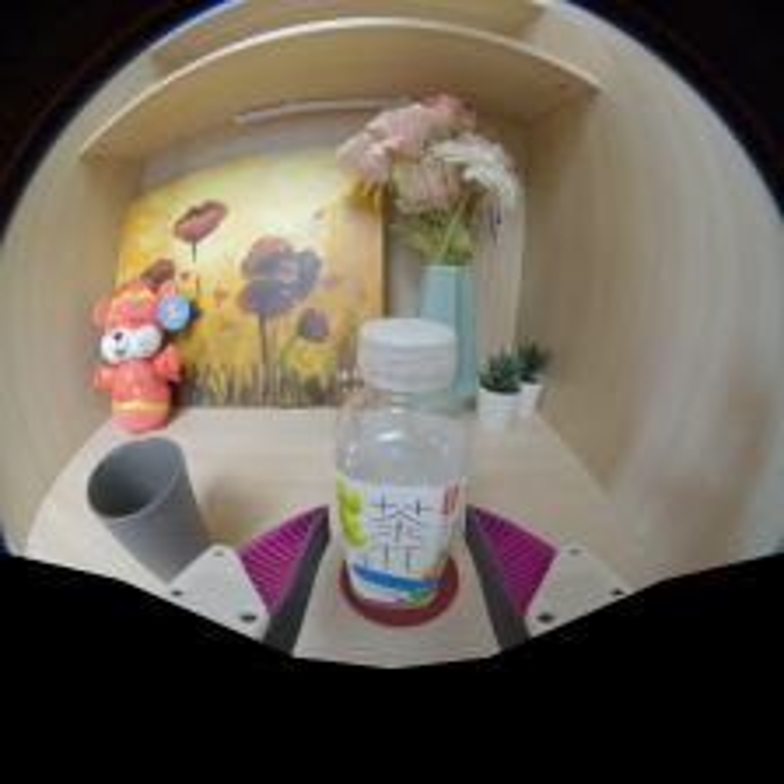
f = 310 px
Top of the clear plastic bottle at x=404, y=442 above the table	18.5 centimeters.
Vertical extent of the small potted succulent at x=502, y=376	9.4 centimeters.
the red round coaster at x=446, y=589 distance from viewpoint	18.6 centimeters.
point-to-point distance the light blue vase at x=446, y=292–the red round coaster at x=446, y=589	30.1 centimeters.
